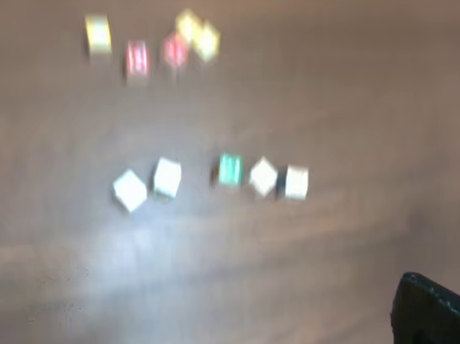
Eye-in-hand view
1. What's the grasp width for the block at (x=130, y=189)?
(A) 0.020 m
(B) 0.010 m
(C) 0.041 m
(D) 0.084 m
C
